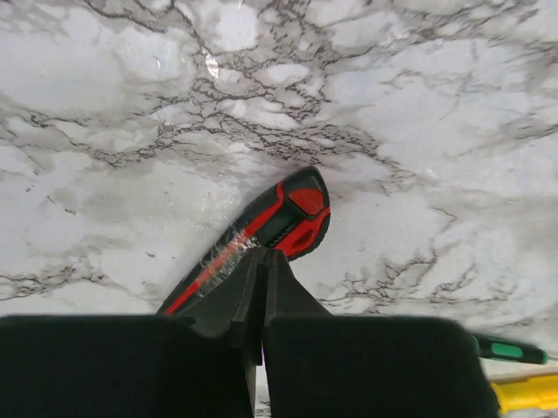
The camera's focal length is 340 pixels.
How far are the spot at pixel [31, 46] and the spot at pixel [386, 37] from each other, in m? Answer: 0.175
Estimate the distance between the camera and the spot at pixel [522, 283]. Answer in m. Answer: 0.208
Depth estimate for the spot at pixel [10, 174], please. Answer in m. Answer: 0.198
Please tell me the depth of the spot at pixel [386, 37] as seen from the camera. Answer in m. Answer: 0.159
